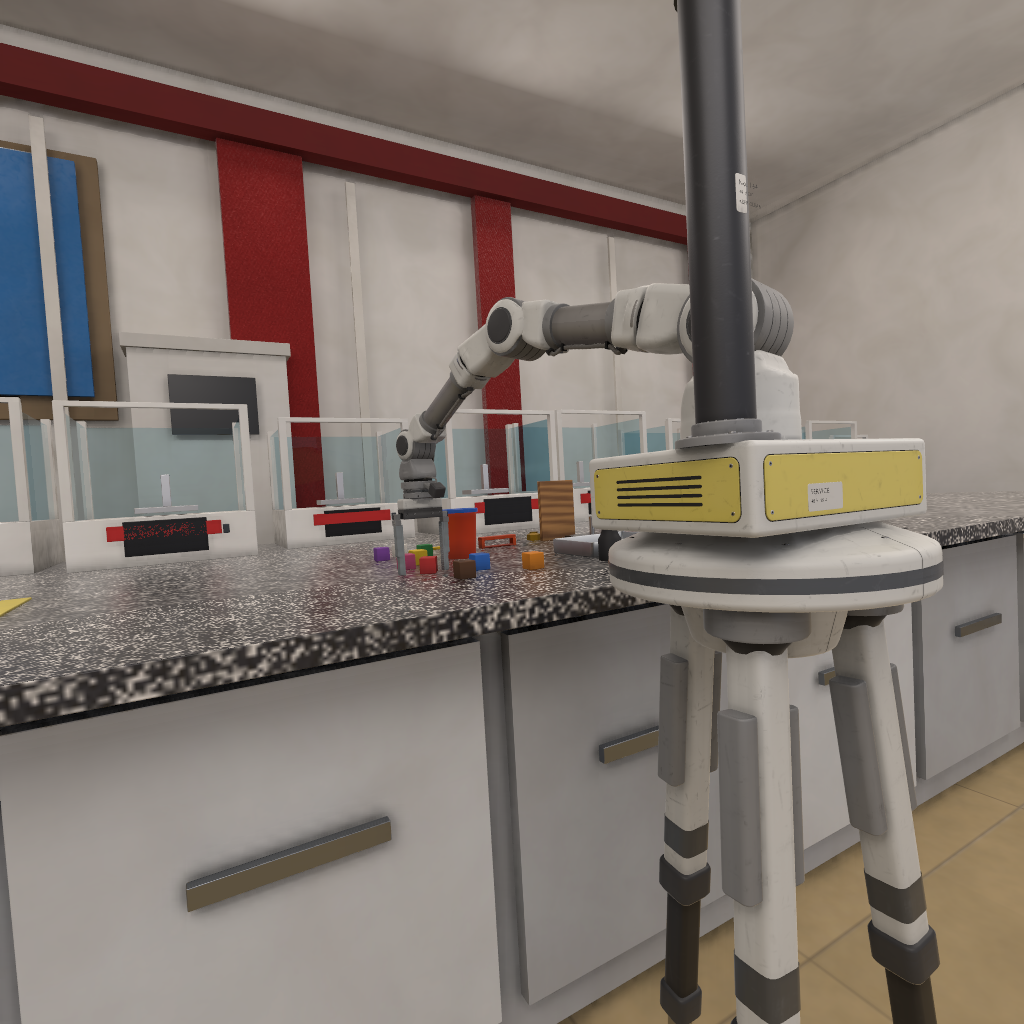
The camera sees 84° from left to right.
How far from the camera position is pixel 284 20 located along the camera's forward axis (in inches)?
100.85

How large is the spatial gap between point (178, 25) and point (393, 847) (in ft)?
11.289

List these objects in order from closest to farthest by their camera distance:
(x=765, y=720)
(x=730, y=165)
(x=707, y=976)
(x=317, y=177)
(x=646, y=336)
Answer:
(x=730, y=165), (x=765, y=720), (x=646, y=336), (x=707, y=976), (x=317, y=177)

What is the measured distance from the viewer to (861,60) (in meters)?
3.016

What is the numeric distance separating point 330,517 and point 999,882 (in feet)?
6.949

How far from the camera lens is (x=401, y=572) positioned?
111.7cm

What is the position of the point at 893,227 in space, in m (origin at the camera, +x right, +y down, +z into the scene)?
(2.619, -1.953, 3.913)

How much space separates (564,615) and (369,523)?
1.351 meters

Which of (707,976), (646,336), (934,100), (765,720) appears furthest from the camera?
(934,100)

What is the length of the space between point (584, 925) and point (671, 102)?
389.5 cm

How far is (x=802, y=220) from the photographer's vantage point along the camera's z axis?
4475 millimetres

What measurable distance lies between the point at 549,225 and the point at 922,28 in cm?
211.6

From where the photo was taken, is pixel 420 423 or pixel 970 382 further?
pixel 970 382

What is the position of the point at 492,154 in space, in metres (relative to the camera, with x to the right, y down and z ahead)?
(-0.126, -2.301, 3.670)

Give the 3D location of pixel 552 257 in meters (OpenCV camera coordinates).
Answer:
(0.277, -1.740, 3.899)

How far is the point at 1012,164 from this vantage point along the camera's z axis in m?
3.339

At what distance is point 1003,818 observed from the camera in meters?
1.635

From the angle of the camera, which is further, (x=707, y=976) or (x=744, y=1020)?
(x=707, y=976)

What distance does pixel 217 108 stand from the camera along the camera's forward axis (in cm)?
273.9

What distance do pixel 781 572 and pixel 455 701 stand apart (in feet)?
1.883

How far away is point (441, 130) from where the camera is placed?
11.157 feet

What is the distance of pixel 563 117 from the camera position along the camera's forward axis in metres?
3.344
